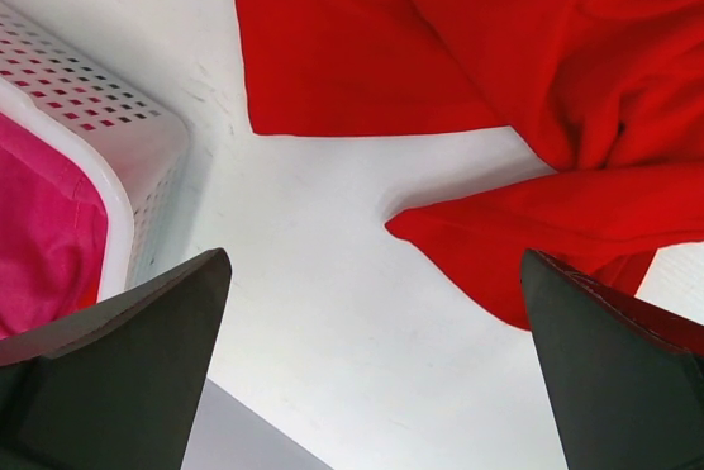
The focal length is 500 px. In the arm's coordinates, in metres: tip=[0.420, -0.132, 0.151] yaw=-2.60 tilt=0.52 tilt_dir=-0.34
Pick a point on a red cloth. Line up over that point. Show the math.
Red cloth: at (598, 22)
Going straight down, the gripper lands at: (460, 124)
Gap right in the image ≈ 0.055 m
Gap up in the image ≈ 0.055 m
Image right, in the arm's axes = (cos(yaw), sin(yaw)) = (cos(-2.60), sin(-2.60)) = (-0.857, -0.516)
Image up, in the arm's axes = (-sin(yaw), cos(yaw)) = (0.516, -0.857)
Move = gap right × image right + gap up × image up = 0.055 × (-0.857, -0.516) + 0.055 × (0.516, -0.857) = (-0.019, -0.076) m
Target = tip + move = (0.420, -0.132) + (-0.019, -0.076) = (0.401, -0.208) m
Distance to move = √((-0.019)² + (-0.076)²) = 0.078 m
Lined up before moving (within 0.02 m)? 0.078 ≥ 0.02, so no
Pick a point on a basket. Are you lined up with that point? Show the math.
Basket: at (125, 142)
Going straight down, the gripper lands at: (460, 124)
Gap right in the image ≈ -0.165 m
Gap up in the image ≈ -0.009 m
Image right, in the arm's axes = (cos(yaw), sin(yaw)) = (cos(-2.60), sin(-2.60)) = (-0.857, -0.516)
Image up, in the arm's axes = (-sin(yaw), cos(yaw)) = (0.516, -0.857)
Move = gap right × image right + gap up × image up = -0.165 × (-0.857, -0.516) + (-0.009) × (0.516, -0.857) = (0.137, 0.093) m
Target = tip + move = (0.420, -0.132) + (0.137, 0.093) = (0.557, -0.039) m
Distance to move = √(0.137² + 0.093²) = 0.166 m
Lined up (within 0.02 m)? 0.166 ≥ 0.02, so no
